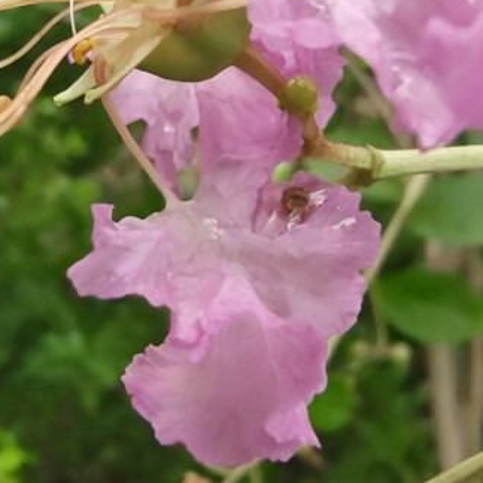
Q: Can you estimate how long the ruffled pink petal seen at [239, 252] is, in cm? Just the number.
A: 2.4
